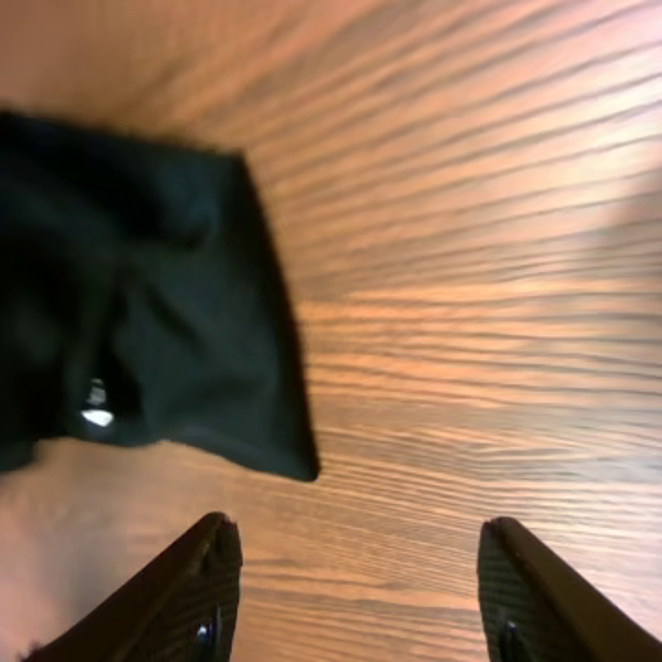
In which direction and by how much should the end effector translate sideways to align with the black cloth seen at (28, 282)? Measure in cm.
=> It's 18.1 centimeters to the left.
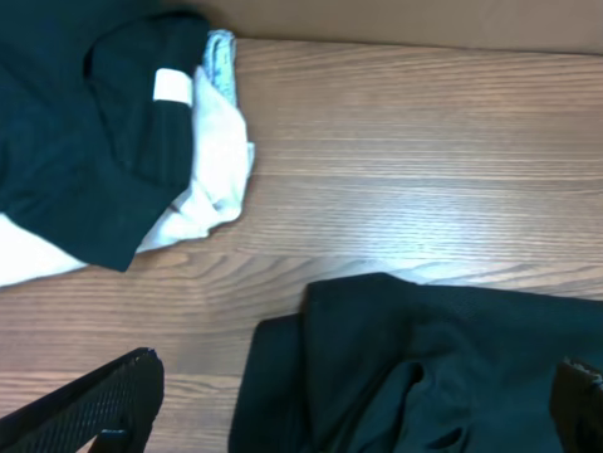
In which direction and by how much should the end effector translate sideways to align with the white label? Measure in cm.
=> It's 16.2 centimeters to the left.
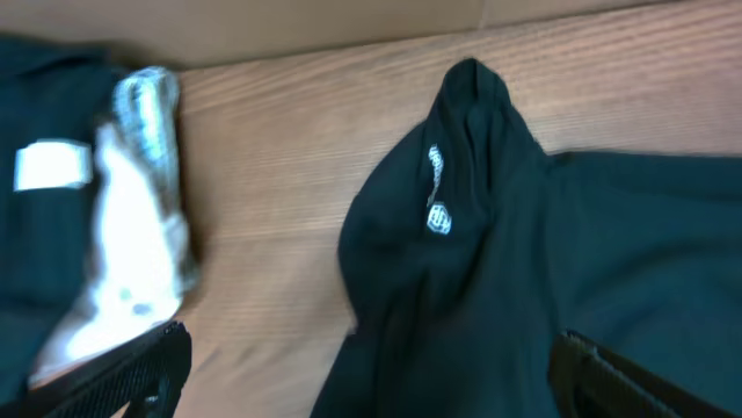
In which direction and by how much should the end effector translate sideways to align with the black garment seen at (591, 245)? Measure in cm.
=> It's 16.8 centimeters to the right.
